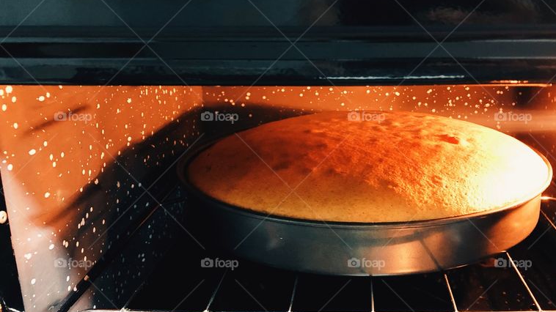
<question>How long is the cake, measured along its longest visible side (metres)?</question>
<answer>about 0.227m</answer>
<question>Looking at this picture, how long is the round cake pan at x=356, y=236 (metres)?</question>
<answer>about 0.198m</answer>
